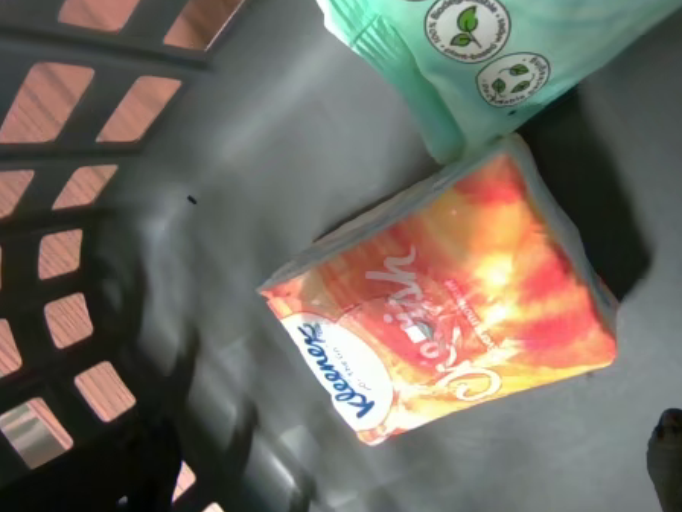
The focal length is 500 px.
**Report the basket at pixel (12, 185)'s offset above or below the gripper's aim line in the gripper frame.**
Up 1.4 in.

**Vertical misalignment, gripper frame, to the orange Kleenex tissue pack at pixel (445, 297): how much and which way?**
Up 0.7 in.

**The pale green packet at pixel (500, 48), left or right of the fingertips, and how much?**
Right 0.6 in.

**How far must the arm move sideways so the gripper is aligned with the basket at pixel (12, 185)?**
Left 3.9 in.

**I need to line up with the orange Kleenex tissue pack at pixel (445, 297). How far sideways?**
Right 0.3 in.

